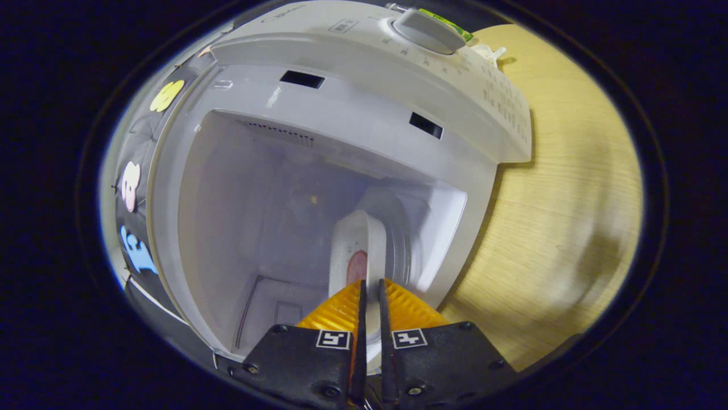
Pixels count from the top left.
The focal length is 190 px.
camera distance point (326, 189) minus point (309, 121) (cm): 25.0
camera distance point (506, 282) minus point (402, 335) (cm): 4.2
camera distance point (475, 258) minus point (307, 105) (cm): 6.1
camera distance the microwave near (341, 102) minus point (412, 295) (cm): -2.9
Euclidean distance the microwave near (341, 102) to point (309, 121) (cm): 2.1
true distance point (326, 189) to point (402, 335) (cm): 30.5
